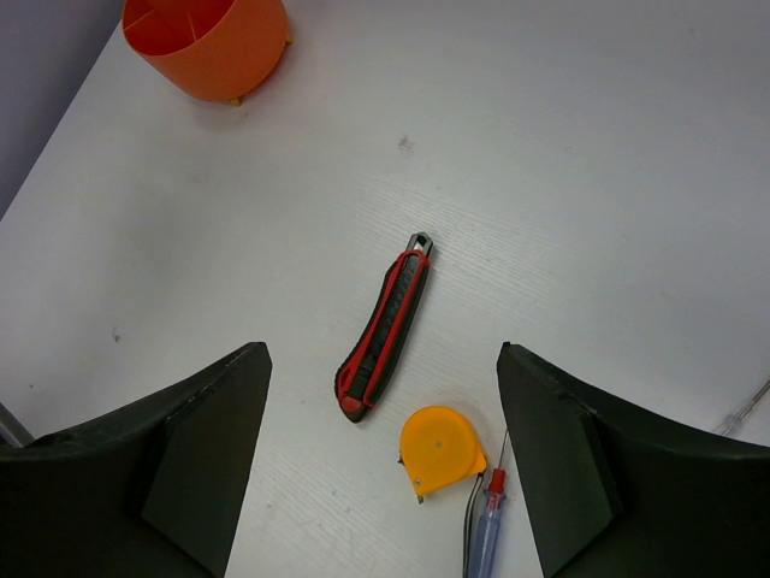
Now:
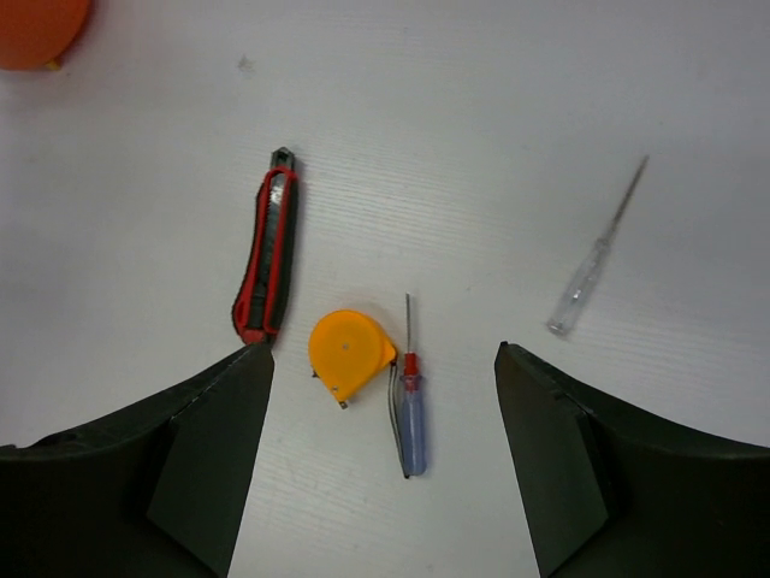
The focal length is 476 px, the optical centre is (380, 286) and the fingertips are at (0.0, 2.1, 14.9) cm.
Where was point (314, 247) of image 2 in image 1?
[430, 335]
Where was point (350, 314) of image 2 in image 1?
[450, 413]
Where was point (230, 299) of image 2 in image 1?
[336, 360]
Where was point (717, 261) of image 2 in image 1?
out of view
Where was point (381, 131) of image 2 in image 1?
[522, 241]
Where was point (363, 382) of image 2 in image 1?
[446, 484]
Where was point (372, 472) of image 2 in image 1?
[430, 574]
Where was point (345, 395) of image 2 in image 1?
[425, 491]
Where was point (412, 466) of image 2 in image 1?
out of view
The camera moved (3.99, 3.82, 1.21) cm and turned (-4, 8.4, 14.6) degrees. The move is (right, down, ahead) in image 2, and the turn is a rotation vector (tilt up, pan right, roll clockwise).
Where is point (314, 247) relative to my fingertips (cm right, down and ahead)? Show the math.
In image 1: (430, 335)
Lens distortion: small
With the camera's turn undone = (430, 335) rotated by (4, -8.4, -14.6) degrees = (367, 296)
Parallax in x = 367 - 314 = 53 px
Pixels from centre = 367 - 380 = -13 px
Depth = (focal length × move right - pixels from centre × move ahead) / parallax = (476 × 3.99 - (-13) × 1.21) / 53 = (1899.24 - (-15.73)) / 53 = 1914.97 / 53 = 36.1 cm
Right of the camera = (x - centre x) × depth / focal length = (314 - 380) × 36.1 / 476 = -5.0 cm
Down from the camera = (y - centre y) × depth / focal length = (247 - 286) × 36.1 / 476 = -3.0 cm
Offset = (right, down, depth) - fingertips = (-5.0, -3.0, 36.1) - (0.0, 2.1, 14.9) = (-5.0, -5.1, 21.2) cm
Between the fingers? no
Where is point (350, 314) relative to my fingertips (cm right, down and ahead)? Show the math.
In image 1: (450, 413)
Lens distortion: small
With the camera's turn undone = (450, 413) rotated by (4, -8.4, -14.6) degrees = (405, 364)
Parallax in x = 405 - 350 = 55 px
Pixels from centre = 405 - 380 = 25 px
Depth = (focal length × move right - pixels from centre × move ahead) / parallax = (476 × 3.99 - 25 × 1.21) / 55 = (1899.24 - 30.25) / 55 = 1868.99 / 55 = 34.0 cm
Right of the camera = (x - centre x) × depth / focal length = (350 - 380) × 34.0 / 476 = -2.1 cm
Down from the camera = (y - centre y) × depth / focal length = (314 - 286) × 34.0 / 476 = 2.0 cm
Offset = (right, down, depth) - fingertips = (-2.1, 2.0, 34.0) - (0.0, 2.1, 14.9) = (-2.1, -0.1, 19.1) cm
Between the fingers? no
